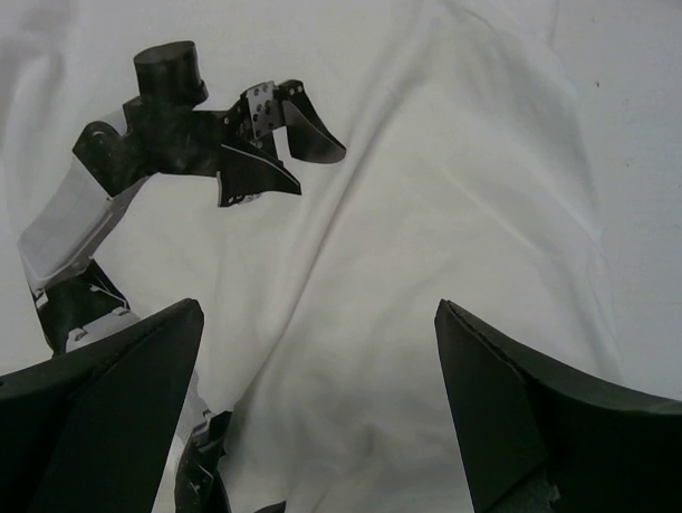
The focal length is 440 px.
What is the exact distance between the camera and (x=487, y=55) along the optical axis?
0.741ft

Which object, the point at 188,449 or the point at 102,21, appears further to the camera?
the point at 102,21

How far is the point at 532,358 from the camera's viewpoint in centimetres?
9.5

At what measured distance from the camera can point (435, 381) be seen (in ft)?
0.722

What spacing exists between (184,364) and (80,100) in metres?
0.195

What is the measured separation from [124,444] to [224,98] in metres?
0.193

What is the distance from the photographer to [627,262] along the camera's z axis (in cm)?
21.5

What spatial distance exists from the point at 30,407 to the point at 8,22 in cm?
28.6

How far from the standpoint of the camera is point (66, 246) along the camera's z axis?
235 mm

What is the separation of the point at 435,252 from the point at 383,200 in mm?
38

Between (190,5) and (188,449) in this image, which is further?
(190,5)

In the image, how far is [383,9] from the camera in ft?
0.764

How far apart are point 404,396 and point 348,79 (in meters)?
0.167

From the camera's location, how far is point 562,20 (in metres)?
0.224

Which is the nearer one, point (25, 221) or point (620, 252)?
point (620, 252)

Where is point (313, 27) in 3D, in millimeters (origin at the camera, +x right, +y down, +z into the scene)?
(-15, -123, 236)

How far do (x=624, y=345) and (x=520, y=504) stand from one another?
0.166 m

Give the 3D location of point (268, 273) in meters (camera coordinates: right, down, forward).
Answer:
(-0.038, 0.009, 0.230)

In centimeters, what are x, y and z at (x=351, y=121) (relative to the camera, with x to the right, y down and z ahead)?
(0.5, -7.1, 23.1)

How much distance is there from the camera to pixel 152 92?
24.3cm

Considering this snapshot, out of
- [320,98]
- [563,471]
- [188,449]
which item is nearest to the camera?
[563,471]

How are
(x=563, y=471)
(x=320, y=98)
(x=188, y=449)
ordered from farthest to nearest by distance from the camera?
(x=320, y=98), (x=188, y=449), (x=563, y=471)

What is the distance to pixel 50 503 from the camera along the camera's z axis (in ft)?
0.239
